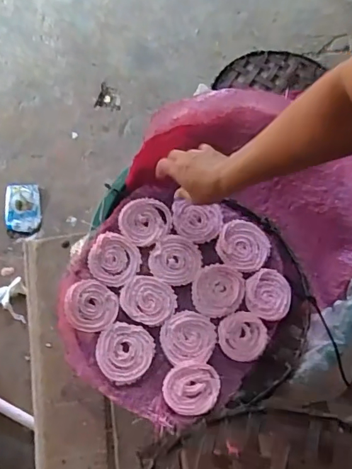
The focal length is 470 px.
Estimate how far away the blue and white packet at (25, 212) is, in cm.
130.3
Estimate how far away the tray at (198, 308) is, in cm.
71.8
